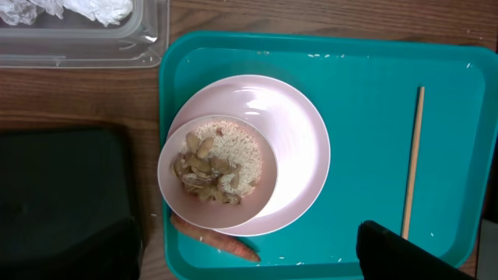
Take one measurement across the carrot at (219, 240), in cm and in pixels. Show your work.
True span: about 12.0 cm
Edge pixels: (170, 220), (259, 257)
Span in pixels = sqrt((259 - 170)^2 + (257 - 220)^2) = 96 px
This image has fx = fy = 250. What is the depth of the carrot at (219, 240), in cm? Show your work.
Distance from the camera = focal length * true span / span in pixels = 250 * 12.0 / 96 = 31.2 cm
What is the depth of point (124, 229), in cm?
8.5
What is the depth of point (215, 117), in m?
0.268
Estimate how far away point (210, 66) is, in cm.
28.1
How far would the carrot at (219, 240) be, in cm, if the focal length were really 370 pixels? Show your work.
Distance from the camera = focal length * true span / span in pixels = 370 * 12.0 / 96 = 46.2 cm
